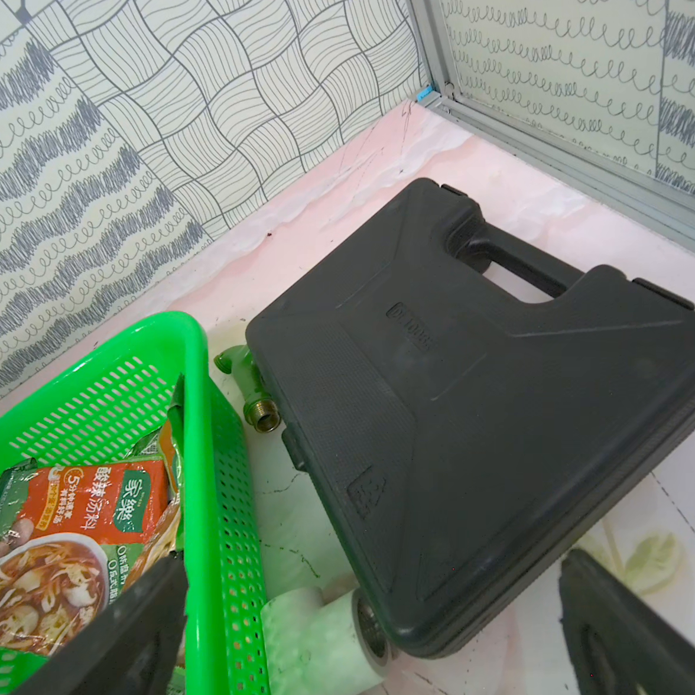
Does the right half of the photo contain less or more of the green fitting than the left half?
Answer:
less
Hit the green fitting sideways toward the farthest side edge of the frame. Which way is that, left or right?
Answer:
right
